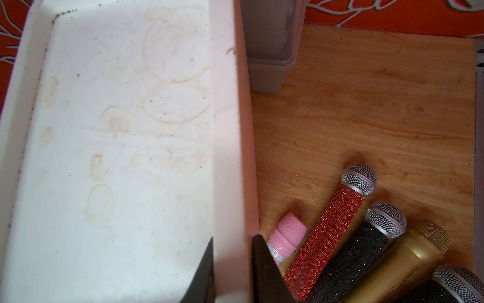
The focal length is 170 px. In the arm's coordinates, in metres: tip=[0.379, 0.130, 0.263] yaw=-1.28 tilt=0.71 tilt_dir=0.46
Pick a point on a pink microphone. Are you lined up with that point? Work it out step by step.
Pink microphone: pixel (286, 237)
Going straight down, the gripper lands at: (238, 245)
Offset right in the image ≈ 0.052 m
Offset up in the image ≈ -0.043 m, after correcting for the viewing angle (in raw pixels, the point is above the landing spot)
Image right, in the arm's axes = (cos(yaw), sin(yaw)) = (cos(-1.28), sin(-1.28)) = (0.287, -0.958)
Image up, in the arm's axes = (-sin(yaw), cos(yaw)) = (0.958, 0.287)
Move = offset right * image right + offset up * image up = 0.052 * (0.287, -0.958) + (-0.043) * (0.958, 0.287) = (-0.026, -0.062) m
Goal = tip + move = (0.379, 0.130) + (-0.026, -0.062) = (0.353, 0.068) m
Length of the move = sqrt((-0.026)^2 + (-0.062)^2) = 0.067 m
Lined up (within 0.02 m)? 0.067 >= 0.02, so no
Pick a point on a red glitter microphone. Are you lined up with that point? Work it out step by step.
Red glitter microphone: pixel (358, 178)
Going straight down, the gripper lands at: (238, 245)
Offset right in the image ≈ 0.171 m
Offset up in the image ≈ 0.048 m
Image right, in the arm's axes = (cos(yaw), sin(yaw)) = (cos(-1.28), sin(-1.28)) = (0.287, -0.958)
Image up, in the arm's axes = (-sin(yaw), cos(yaw)) = (0.958, 0.287)
Move = offset right * image right + offset up * image up = 0.171 * (0.287, -0.958) + 0.048 * (0.958, 0.287) = (0.095, -0.150) m
Goal = tip + move = (0.379, 0.130) + (0.095, -0.150) = (0.474, -0.020) m
Length of the move = sqrt(0.095^2 + (-0.150)^2) = 0.178 m
Lined up (within 0.02 m)? 0.178 >= 0.02, so no
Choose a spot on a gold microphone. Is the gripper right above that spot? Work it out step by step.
Gold microphone: pixel (422, 245)
Going straight down, the gripper lands at: (238, 245)
Offset right in the image ≈ 0.250 m
Offset up in the image ≈ -0.046 m
Image right, in the arm's axes = (cos(yaw), sin(yaw)) = (cos(-1.28), sin(-1.28)) = (0.287, -0.958)
Image up, in the arm's axes = (-sin(yaw), cos(yaw)) = (0.958, 0.287)
Move = offset right * image right + offset up * image up = 0.250 * (0.287, -0.958) + (-0.046) * (0.958, 0.287) = (0.028, -0.253) m
Goal = tip + move = (0.379, 0.130) + (0.028, -0.253) = (0.407, -0.123) m
Length of the move = sqrt(0.028^2 + (-0.253)^2) = 0.255 m
Lined up (within 0.02 m)? 0.255 >= 0.02, so no
